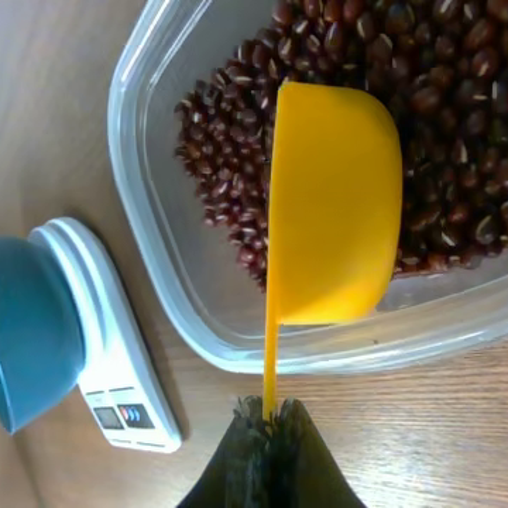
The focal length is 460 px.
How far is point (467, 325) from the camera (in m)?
0.091
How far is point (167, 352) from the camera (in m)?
0.359
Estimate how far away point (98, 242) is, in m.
0.382
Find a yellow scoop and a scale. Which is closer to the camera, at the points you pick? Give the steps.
Yellow scoop: pixel (335, 198), depth ≈ 10.5 cm
Scale: pixel (116, 381), depth ≈ 39.2 cm
Comparison: 10.5 < 39.2
Answer: yellow scoop
